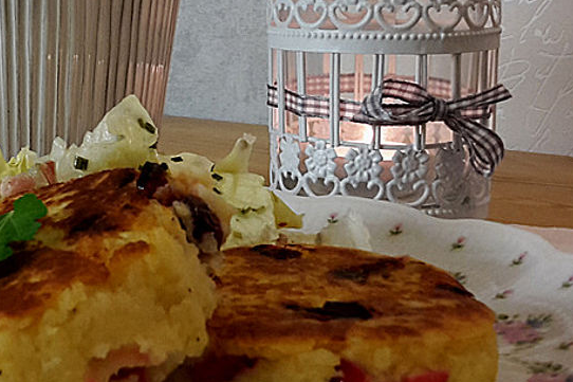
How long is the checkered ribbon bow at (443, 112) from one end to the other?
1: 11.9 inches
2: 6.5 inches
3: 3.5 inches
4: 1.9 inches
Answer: 4
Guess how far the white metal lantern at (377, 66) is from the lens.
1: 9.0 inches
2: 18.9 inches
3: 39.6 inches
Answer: 2
